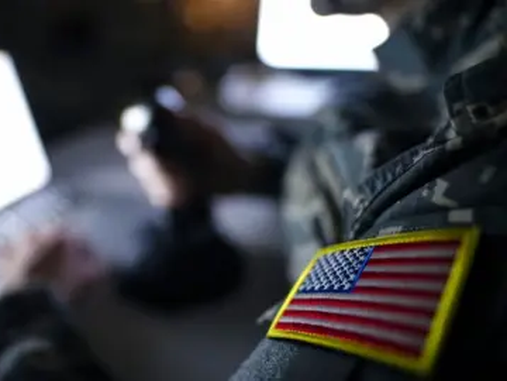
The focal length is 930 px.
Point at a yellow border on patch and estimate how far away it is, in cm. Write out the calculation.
Location: (441, 309)
Opposite edges: (272, 337), (472, 261)
Size in the image = sqrt((472 - 272)**2 + (337 - 261)**2) = 214 px
Physical size ~ 7.5 cm
Distance from the camera = focal length * physical size / size in the image = 930 * 7.5 / 214 = 32.6 cm
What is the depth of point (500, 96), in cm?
35.5
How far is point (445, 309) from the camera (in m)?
0.324
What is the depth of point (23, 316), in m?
0.467
